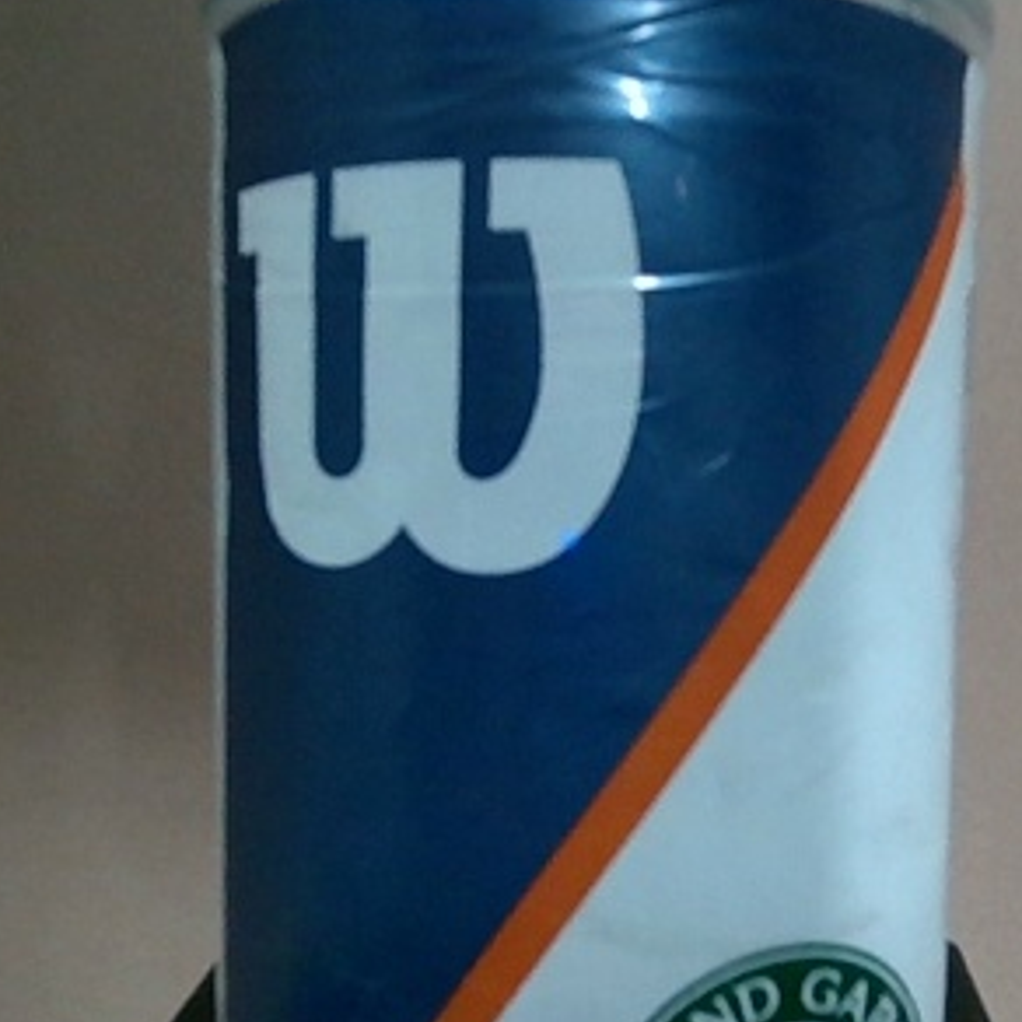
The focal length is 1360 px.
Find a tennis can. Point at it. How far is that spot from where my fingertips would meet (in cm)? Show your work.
Where the fingertips would meet: at (591, 1006), depth ≈ 16.4 cm
Tennis can: at (607, 547), depth ≈ 9.8 cm
Ahead = object depth - fingertip depth = 9.8 - 16.4 = -6.6 cm
Right of the fingertips ≈ 0.6 cm
Down from the fingertips ≈ -5.7 cm
Distance = √(ahead² + right² + down²) = √((-6.6)² + 0.6² + (-5.7)²) = 8.7 cm
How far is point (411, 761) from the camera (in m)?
0.100
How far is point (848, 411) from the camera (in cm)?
10.3
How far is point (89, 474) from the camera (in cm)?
19.4
